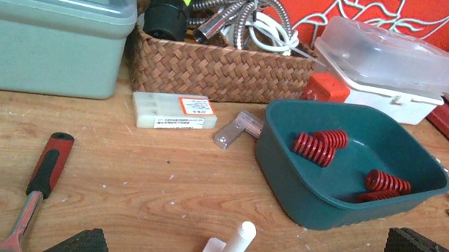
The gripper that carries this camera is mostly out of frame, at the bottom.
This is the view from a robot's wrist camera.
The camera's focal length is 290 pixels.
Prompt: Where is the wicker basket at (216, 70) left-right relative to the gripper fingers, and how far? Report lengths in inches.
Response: left 1.5 inches

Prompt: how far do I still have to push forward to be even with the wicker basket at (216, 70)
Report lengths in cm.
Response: 30.6 centimeters

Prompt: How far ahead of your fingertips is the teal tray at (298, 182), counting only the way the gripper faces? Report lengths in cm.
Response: 16.8 centimeters

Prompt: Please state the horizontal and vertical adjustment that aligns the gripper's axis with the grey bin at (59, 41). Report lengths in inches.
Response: left 6.9 inches and up 1.6 inches

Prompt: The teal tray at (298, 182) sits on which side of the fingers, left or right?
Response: right

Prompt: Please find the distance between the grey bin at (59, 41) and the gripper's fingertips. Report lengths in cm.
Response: 27.7 centimeters

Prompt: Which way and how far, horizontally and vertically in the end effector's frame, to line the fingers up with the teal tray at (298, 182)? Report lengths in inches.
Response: right 2.0 inches and down 3.4 inches

